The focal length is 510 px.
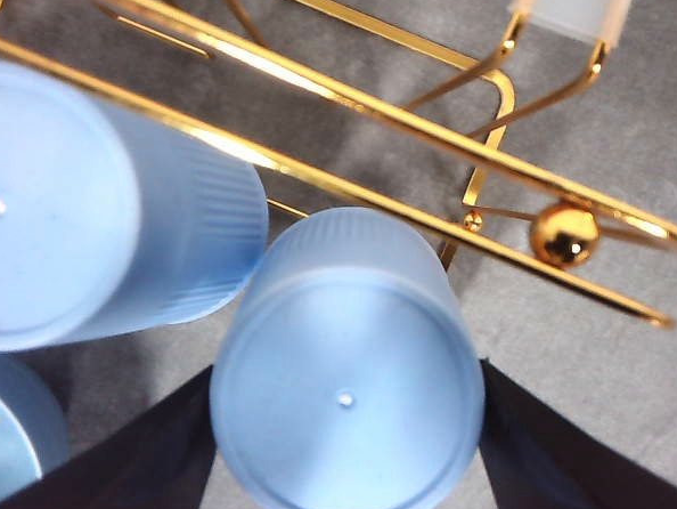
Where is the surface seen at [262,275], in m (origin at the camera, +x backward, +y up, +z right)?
(-0.112, -0.005, -0.017)

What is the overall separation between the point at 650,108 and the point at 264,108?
0.558 feet

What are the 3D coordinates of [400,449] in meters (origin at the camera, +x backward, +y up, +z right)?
(-0.102, -0.039, 0.012)

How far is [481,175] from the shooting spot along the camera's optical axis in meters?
0.231

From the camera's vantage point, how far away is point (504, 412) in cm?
9.7

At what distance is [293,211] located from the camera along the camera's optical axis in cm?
23.7

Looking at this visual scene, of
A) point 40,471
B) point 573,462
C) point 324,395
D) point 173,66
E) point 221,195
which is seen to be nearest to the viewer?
point 573,462

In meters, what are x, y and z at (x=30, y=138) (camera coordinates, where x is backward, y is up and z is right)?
(-0.096, 0.021, -0.057)

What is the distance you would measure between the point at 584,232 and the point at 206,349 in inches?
7.32

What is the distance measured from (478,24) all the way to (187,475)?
208 mm

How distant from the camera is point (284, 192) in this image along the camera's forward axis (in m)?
0.238

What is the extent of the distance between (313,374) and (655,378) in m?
0.217

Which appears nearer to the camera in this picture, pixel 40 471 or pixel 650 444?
pixel 40 471

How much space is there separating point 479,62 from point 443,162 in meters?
0.045

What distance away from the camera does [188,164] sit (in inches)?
5.08

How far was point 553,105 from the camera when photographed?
227mm

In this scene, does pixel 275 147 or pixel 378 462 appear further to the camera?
pixel 275 147

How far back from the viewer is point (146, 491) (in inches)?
3.34

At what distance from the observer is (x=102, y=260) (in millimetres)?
99

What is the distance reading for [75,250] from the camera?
0.098 meters

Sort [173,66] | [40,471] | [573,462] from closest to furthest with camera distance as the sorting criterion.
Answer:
[573,462] < [40,471] < [173,66]
